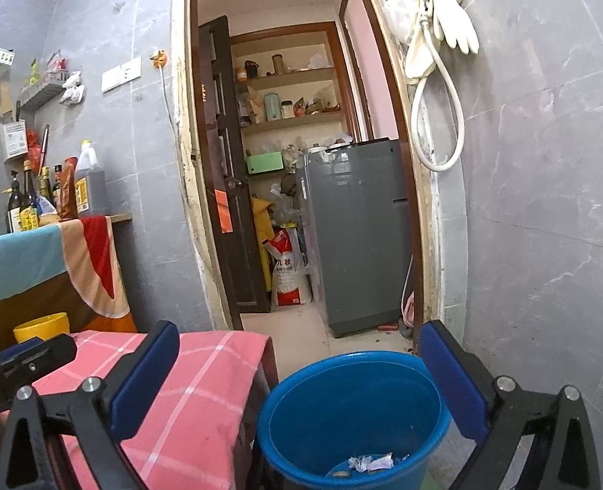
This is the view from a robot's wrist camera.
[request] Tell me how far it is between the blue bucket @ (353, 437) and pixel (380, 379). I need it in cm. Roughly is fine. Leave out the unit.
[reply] 16
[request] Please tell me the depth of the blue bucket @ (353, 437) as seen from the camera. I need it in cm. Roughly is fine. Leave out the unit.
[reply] 46
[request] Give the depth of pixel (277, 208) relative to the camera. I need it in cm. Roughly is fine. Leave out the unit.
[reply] 181
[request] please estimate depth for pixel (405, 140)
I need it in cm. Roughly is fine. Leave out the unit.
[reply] 84
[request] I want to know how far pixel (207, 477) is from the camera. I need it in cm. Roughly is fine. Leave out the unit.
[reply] 17
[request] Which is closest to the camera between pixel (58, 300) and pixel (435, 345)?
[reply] pixel (435, 345)
